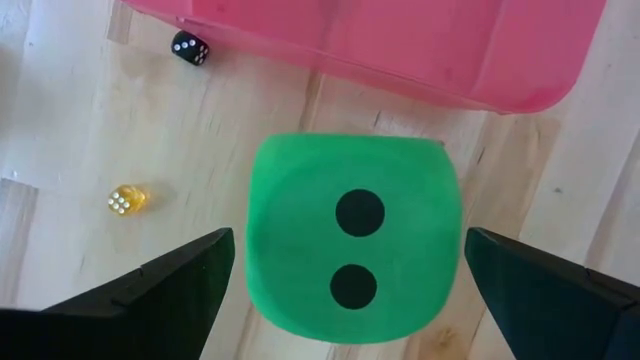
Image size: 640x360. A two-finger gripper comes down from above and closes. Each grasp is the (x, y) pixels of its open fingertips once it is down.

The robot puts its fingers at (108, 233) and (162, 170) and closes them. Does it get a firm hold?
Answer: Yes

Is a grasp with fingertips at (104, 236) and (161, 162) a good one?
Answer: Yes

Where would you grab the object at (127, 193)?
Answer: [[119, 166], [143, 229]]

